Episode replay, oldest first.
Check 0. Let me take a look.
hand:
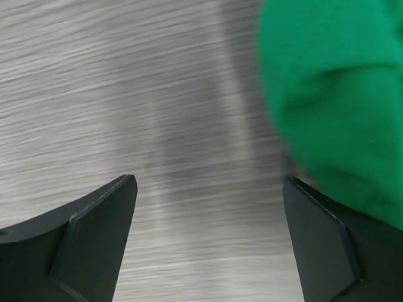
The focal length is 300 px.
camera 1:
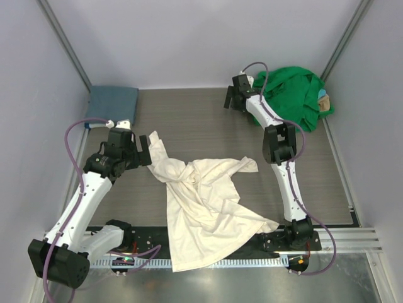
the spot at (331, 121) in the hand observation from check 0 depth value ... 5.5 in
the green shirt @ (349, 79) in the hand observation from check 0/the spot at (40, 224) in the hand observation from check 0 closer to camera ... the spot at (40, 224) in the hand observation from check 0
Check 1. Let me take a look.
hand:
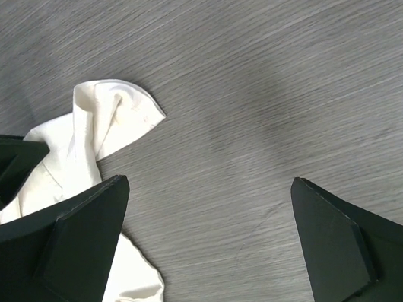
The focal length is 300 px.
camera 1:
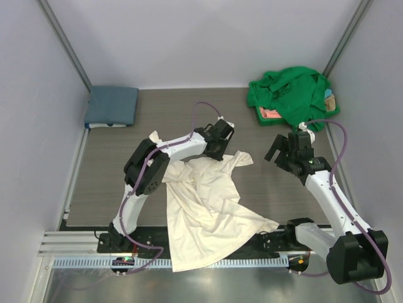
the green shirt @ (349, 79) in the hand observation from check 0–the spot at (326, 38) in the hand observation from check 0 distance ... 0.8 in
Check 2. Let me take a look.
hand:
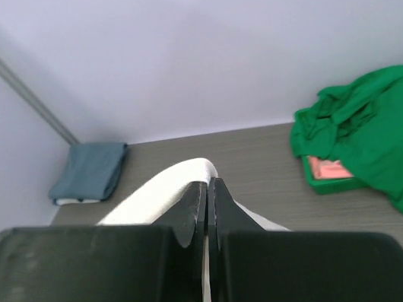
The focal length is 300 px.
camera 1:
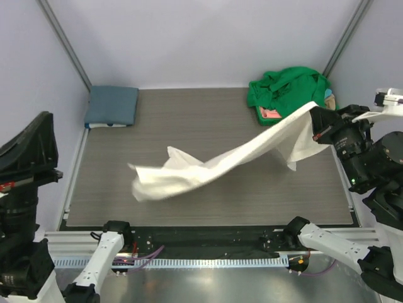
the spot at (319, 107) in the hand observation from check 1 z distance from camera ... 8.8 in
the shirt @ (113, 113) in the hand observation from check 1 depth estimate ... 11.2 in
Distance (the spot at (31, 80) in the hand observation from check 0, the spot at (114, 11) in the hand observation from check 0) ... 2.4 in
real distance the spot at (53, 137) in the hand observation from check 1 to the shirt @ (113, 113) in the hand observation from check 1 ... 3.0 in
